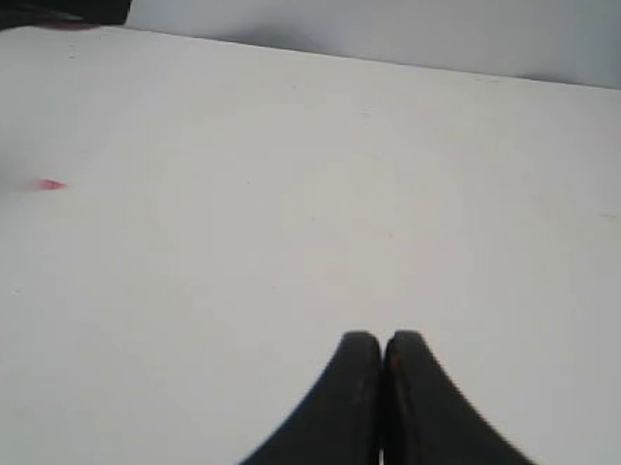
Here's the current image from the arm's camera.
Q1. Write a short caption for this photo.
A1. A dark gripper points over a mostly bare white surface, with a small blurry red patch near the left edge.

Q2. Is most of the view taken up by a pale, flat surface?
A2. Yes, it is.

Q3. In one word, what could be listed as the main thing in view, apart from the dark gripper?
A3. Tabletop

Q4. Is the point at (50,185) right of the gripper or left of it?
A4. Left, no doubt.

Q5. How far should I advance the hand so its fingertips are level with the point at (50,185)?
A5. 0.343m or so.

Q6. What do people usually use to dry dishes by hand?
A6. A tea towel

